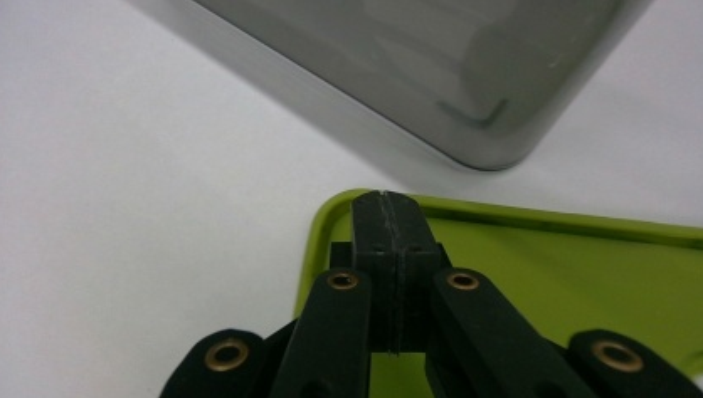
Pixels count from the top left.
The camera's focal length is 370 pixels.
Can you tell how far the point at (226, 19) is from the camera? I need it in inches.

7.1 inches

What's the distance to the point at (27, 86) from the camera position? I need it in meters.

0.174 meters

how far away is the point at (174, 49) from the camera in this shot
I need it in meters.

0.177 meters

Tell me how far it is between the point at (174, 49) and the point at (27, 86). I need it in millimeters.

72 millimeters

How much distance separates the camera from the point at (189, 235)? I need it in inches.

5.4 inches

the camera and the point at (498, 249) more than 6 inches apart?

nope

